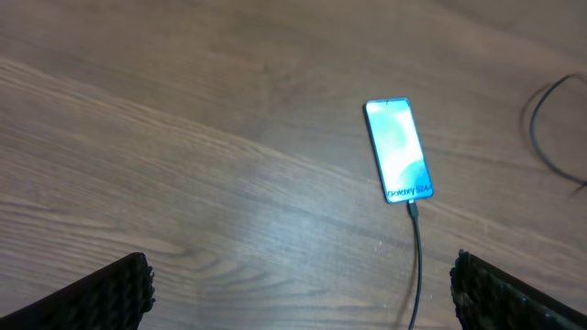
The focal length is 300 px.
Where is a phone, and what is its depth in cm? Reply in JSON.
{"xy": [404, 173], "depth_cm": 43.6}
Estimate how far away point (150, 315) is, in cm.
34.7
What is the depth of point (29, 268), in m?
0.340
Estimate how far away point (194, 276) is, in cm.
36.5
